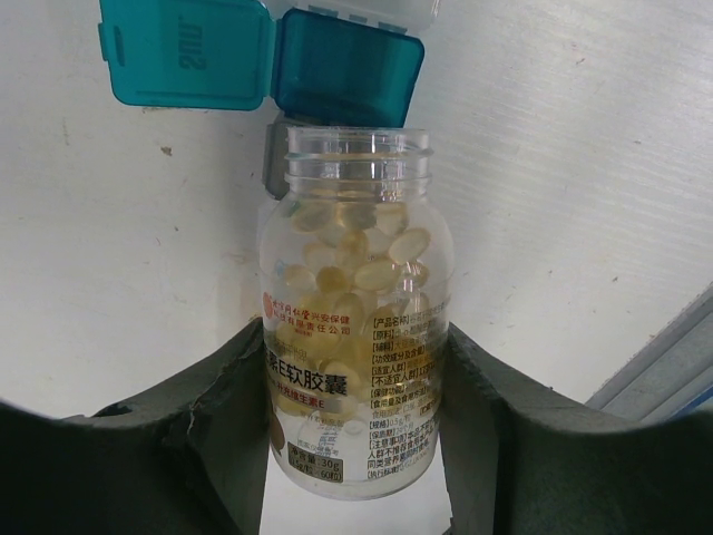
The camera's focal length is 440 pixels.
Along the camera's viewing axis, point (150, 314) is 8.6in out.
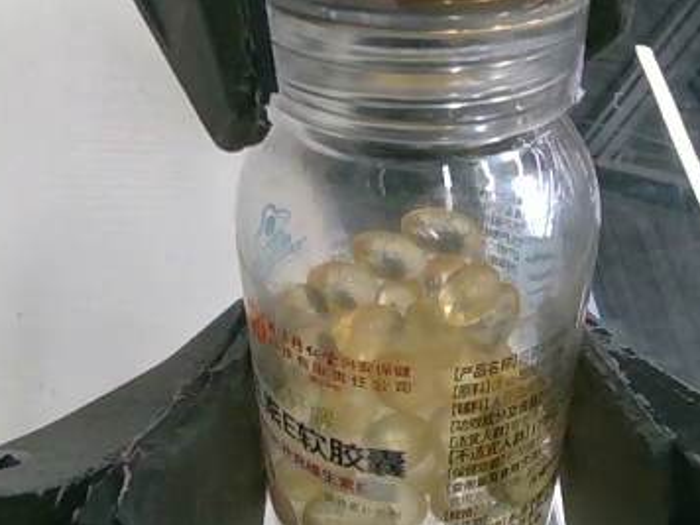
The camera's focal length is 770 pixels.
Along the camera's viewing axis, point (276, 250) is 3.9in out.
